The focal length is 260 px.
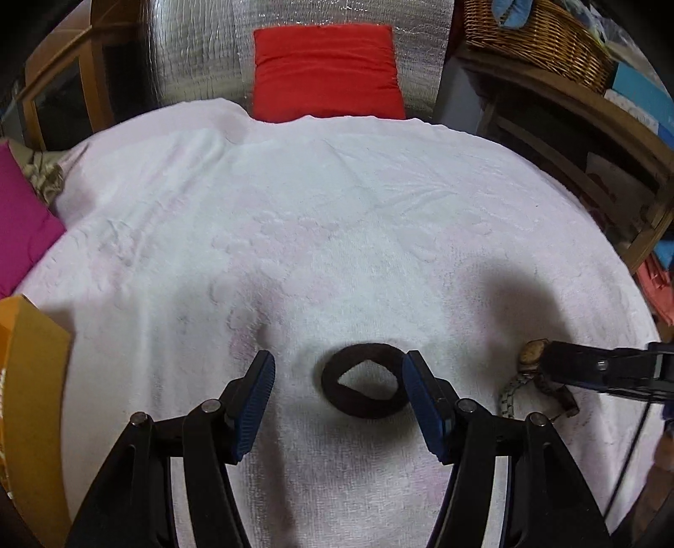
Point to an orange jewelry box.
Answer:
(30, 379)

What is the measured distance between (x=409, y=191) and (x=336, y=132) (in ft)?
0.702

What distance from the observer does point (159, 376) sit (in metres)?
0.126

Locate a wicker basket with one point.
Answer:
[535, 38]

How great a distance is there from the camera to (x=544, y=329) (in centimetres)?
15.3

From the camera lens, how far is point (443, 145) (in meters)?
0.374

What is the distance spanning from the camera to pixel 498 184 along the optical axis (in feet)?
0.971

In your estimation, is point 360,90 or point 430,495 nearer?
point 430,495

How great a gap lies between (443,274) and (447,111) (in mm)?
937

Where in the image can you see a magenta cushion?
[21, 227]

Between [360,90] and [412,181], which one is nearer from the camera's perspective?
[412,181]

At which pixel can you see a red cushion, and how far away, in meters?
(326, 71), 0.480 meters

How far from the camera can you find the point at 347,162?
287mm

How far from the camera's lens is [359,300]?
16.1cm

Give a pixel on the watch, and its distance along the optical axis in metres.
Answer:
(531, 366), 0.126 metres

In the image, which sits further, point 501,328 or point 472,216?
point 472,216

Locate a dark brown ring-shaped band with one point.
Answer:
(363,380)

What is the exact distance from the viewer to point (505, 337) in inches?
5.83

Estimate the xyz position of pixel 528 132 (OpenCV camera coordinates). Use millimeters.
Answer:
(651, -531, 573)

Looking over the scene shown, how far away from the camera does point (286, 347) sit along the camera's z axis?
14.2cm

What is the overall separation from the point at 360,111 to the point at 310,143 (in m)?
0.298

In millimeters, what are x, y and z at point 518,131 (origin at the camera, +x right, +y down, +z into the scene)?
(644, -559, 618)

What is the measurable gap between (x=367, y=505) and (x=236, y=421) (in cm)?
8.3
